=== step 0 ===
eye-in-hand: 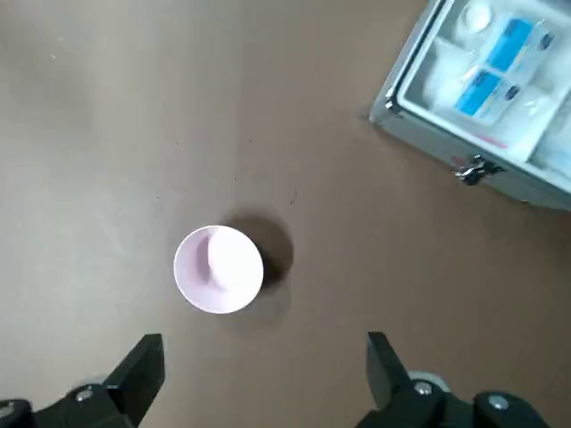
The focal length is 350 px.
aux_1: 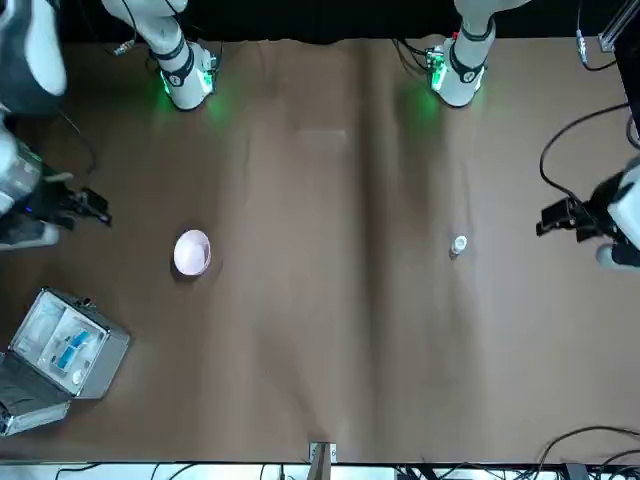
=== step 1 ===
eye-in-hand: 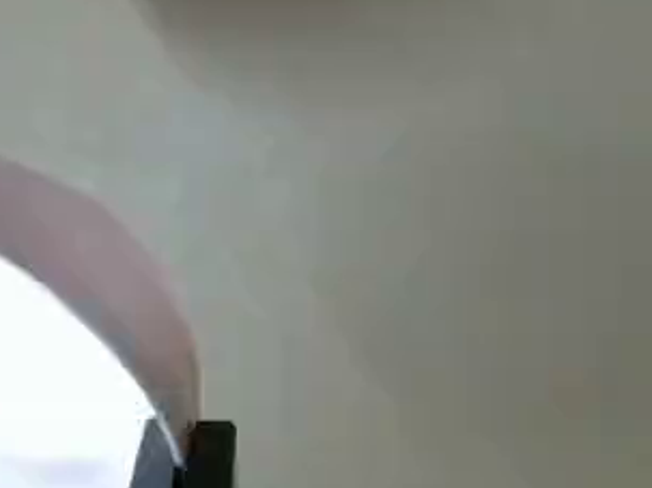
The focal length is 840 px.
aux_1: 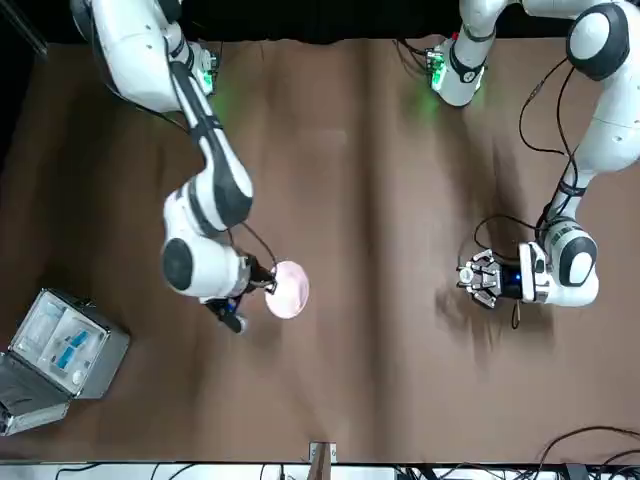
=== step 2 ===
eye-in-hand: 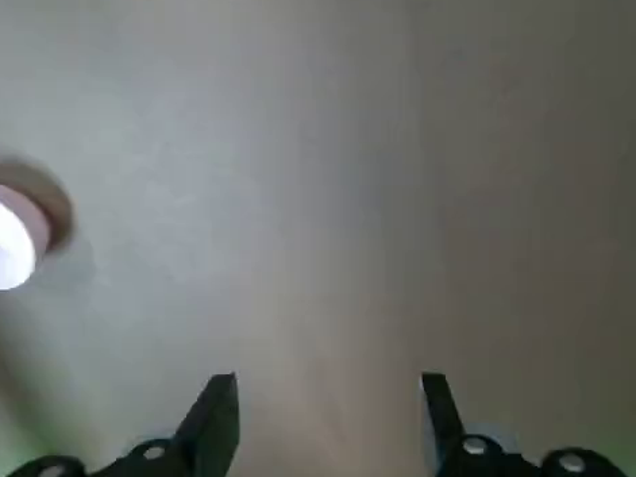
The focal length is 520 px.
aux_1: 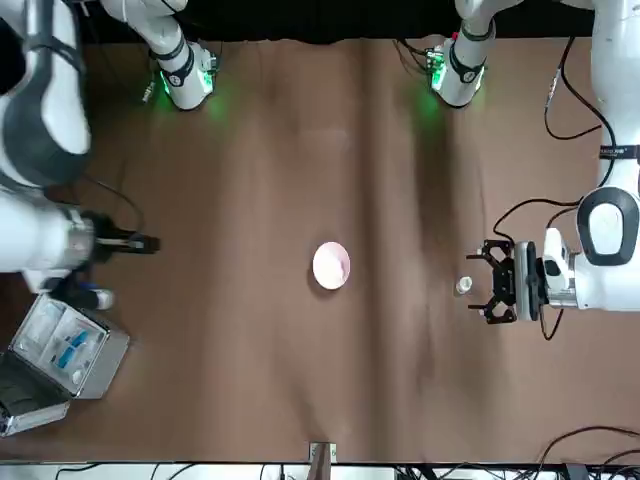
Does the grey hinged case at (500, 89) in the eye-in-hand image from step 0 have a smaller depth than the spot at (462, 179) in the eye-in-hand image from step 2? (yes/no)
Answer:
Yes.
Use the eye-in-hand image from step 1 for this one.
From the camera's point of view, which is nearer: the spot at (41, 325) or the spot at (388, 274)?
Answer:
The spot at (41, 325).
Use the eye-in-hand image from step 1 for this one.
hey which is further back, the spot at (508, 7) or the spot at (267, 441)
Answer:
The spot at (267, 441).
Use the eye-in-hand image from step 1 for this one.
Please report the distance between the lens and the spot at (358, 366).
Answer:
13.4 inches.
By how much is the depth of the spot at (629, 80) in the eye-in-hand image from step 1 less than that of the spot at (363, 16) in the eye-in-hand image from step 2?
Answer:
6.4 inches.
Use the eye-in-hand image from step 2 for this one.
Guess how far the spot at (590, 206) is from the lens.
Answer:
18.6 inches.
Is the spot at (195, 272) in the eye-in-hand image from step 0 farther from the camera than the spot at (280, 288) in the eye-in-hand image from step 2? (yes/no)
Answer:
No.
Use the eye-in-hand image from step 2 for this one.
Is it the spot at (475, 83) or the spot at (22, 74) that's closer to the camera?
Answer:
The spot at (475, 83).
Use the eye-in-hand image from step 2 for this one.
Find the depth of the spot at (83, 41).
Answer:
19.5 inches.
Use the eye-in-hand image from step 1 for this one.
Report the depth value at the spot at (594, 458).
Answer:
13.9 inches.
